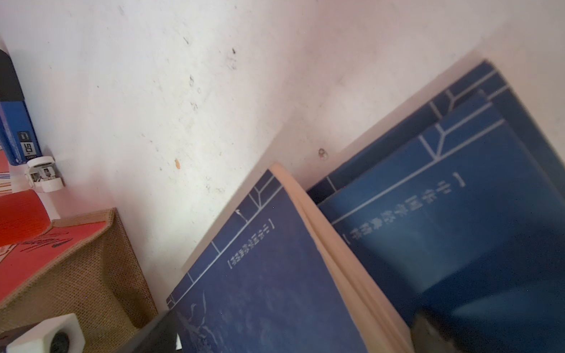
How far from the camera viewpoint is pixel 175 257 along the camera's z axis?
0.802ft

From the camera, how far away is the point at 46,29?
270mm

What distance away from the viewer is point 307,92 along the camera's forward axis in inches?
4.68

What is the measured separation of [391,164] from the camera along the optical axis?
86 mm

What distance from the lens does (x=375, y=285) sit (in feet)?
0.30

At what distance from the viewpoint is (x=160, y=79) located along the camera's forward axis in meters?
0.18

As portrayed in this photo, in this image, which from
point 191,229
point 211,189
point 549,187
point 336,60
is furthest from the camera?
point 191,229

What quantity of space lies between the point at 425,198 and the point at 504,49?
5.1 centimetres

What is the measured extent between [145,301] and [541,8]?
1.305ft

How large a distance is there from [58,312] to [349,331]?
11.68 inches

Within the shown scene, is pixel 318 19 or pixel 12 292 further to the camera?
pixel 12 292

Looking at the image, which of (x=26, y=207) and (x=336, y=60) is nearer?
(x=336, y=60)

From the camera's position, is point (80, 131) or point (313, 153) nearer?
point (313, 153)

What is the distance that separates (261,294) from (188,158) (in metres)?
0.11

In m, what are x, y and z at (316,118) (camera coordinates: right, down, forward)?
(0.017, -0.027, 0.120)

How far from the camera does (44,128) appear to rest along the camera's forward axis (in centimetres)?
36.8

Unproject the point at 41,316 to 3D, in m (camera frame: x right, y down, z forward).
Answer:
(-0.226, 0.124, 0.236)

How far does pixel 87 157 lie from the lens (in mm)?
304

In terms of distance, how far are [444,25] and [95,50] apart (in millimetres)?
265

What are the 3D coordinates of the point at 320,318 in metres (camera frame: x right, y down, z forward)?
(0.017, 0.058, 0.102)

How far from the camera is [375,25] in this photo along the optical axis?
0.312 feet

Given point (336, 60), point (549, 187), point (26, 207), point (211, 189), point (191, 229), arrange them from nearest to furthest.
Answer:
point (549, 187)
point (336, 60)
point (211, 189)
point (191, 229)
point (26, 207)

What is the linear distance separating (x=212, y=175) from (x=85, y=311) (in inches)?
8.75
